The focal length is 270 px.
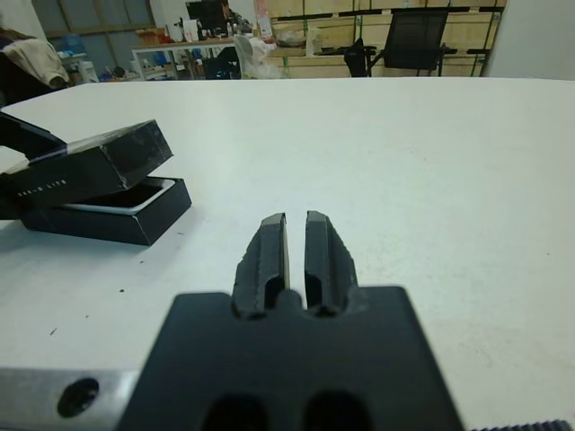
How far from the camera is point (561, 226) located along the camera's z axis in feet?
0.514

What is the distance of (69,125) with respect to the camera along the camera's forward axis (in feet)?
1.329

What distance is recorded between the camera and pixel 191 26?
9.774ft

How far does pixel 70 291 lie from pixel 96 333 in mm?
38

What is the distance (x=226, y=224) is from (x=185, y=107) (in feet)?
1.216

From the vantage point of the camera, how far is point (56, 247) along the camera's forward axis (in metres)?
0.165

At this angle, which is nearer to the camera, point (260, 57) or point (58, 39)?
point (260, 57)

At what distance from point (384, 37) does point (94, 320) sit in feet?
9.117

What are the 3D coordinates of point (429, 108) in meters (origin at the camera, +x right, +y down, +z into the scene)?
(0.184, -0.169, 0.368)

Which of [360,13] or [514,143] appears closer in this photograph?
[514,143]

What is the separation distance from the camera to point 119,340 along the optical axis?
11.2 cm

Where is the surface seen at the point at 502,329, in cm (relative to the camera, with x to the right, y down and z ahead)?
(8.4, 4.0, 10.8)

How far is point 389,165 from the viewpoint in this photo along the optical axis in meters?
0.232

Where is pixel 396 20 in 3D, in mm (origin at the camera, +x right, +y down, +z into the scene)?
(725, -1530, 1917)

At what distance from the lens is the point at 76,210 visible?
0.159 m

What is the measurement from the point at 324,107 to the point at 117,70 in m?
4.838

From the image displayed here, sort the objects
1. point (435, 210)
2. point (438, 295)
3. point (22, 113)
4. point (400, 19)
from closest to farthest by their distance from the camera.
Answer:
point (438, 295)
point (435, 210)
point (22, 113)
point (400, 19)

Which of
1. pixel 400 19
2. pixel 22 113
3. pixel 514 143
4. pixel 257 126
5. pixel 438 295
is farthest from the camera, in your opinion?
pixel 400 19

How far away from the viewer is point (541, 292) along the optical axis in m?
0.121

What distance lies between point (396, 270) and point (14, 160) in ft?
1.406

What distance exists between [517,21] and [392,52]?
2.903 feet

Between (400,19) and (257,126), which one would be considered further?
(400,19)

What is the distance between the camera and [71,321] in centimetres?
12.1
